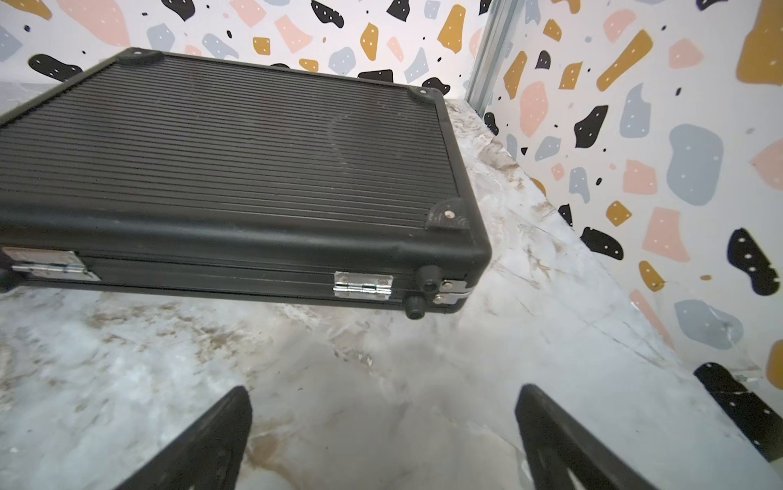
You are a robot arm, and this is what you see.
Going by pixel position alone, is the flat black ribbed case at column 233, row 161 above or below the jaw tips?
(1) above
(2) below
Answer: 1
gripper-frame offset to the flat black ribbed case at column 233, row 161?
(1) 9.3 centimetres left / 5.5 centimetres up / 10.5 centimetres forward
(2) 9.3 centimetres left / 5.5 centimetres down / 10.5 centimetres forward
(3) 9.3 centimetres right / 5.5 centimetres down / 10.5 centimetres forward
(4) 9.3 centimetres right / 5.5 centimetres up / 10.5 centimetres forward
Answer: 1
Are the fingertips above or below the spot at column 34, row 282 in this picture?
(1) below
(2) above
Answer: 1
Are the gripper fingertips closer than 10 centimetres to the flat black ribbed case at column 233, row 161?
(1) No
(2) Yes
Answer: 1
